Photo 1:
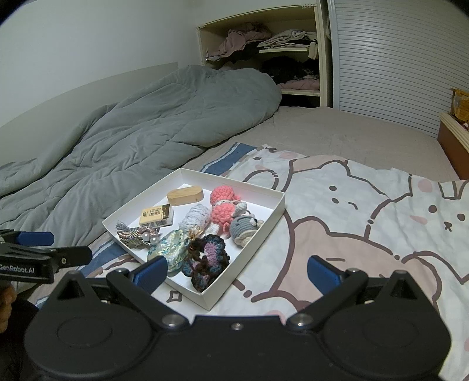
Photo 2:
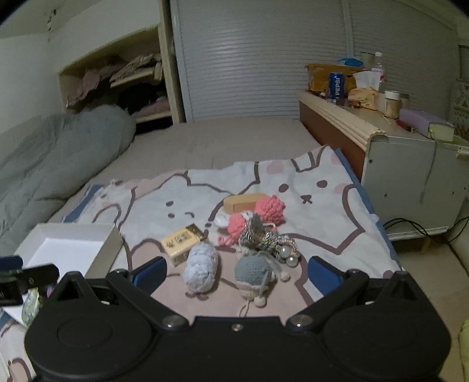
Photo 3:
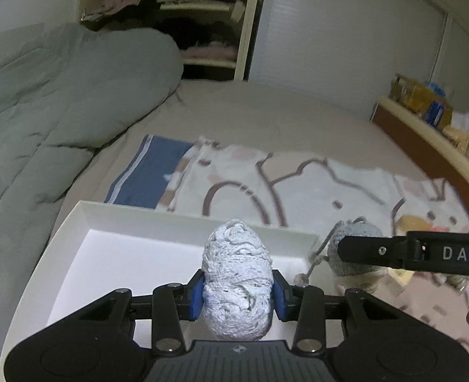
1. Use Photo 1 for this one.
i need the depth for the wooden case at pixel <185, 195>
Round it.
0.51 metres
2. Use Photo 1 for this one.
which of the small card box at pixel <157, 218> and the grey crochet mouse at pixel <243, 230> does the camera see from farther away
the small card box
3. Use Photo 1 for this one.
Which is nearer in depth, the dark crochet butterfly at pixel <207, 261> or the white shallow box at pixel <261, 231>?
the dark crochet butterfly
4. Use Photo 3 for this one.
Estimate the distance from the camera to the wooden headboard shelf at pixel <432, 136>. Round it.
0.58 metres
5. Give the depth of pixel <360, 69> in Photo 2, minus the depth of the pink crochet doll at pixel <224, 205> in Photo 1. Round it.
0.34 metres
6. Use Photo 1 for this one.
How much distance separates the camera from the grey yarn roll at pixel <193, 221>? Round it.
0.41 metres
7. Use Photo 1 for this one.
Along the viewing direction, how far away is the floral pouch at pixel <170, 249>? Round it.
0.36 metres
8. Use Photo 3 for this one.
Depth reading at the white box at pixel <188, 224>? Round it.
0.28 metres
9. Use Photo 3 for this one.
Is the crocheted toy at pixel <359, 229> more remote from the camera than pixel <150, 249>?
no
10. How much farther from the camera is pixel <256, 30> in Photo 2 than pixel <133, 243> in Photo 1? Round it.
0.44 metres
